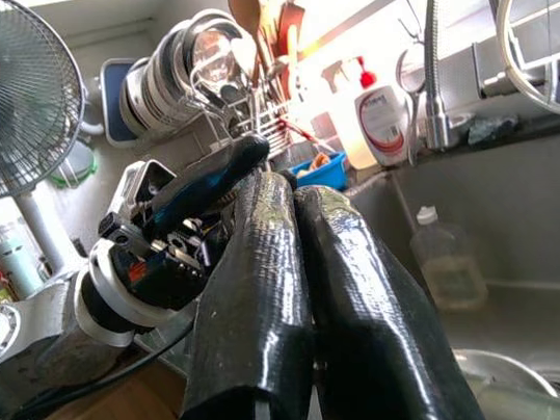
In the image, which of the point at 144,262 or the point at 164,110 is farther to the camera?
the point at 164,110

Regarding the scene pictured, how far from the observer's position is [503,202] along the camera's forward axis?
588mm

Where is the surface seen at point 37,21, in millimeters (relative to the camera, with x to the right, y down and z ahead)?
(-394, -307, 637)

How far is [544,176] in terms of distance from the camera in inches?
20.83

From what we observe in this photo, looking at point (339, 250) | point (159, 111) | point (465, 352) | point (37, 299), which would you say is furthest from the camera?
point (159, 111)

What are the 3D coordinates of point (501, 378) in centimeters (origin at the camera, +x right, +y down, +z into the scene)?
(24.3, 18.6, 45.1)

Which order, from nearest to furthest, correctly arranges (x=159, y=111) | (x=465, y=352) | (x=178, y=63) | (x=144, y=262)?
(x=144, y=262)
(x=465, y=352)
(x=178, y=63)
(x=159, y=111)

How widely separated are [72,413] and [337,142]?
0.65 metres

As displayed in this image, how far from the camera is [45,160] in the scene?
65.3cm

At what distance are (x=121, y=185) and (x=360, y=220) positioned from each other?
23.9cm

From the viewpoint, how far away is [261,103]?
814 millimetres

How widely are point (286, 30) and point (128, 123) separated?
0.53 metres

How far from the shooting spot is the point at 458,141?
1.989 ft

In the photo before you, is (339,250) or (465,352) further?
(465,352)

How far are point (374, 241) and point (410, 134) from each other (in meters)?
0.64

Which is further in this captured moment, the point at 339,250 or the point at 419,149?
the point at 419,149

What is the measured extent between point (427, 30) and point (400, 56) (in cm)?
25.2

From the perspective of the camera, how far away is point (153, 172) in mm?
280

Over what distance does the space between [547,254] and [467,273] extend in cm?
10.8

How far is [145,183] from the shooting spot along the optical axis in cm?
27.4

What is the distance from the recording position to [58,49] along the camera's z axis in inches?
25.48

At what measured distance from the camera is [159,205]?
0.22 m

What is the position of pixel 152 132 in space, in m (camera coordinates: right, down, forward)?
(-0.335, -0.203, 1.048)
